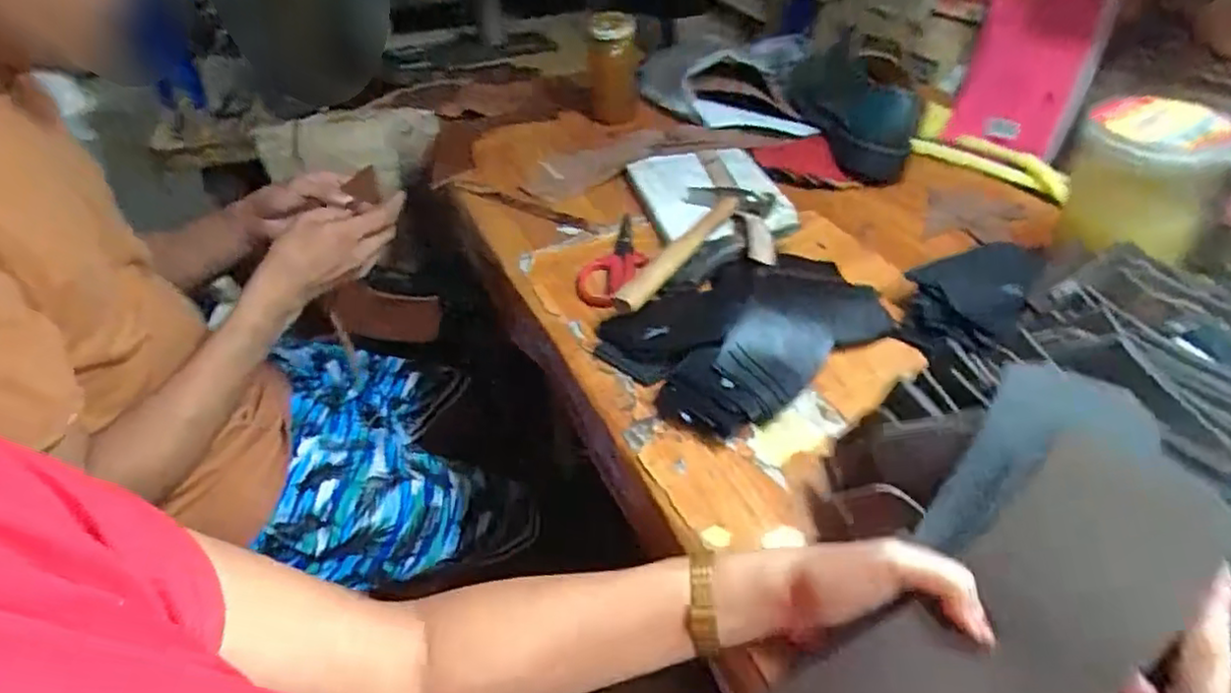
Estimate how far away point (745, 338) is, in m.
0.571
